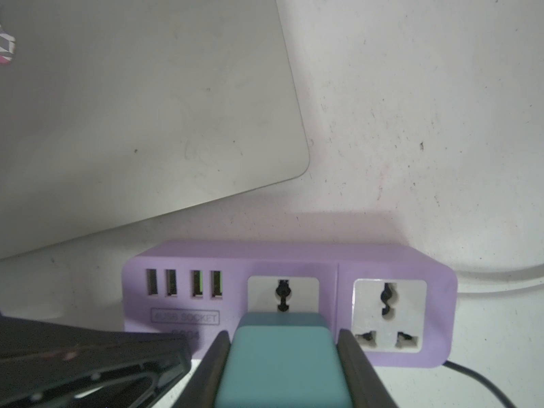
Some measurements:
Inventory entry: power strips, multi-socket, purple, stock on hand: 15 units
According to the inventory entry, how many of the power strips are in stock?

There are 15 units in stock.

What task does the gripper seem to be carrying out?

Plugging in or unplugging a teal object

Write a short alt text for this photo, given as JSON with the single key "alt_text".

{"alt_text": "A gripper holds a teal block against a purple power strip on a white surface, beside a flat silver object."}

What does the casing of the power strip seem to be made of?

The casing seems to be made of plastic.

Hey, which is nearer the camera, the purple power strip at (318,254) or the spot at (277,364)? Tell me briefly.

Closer: the spot at (277,364)

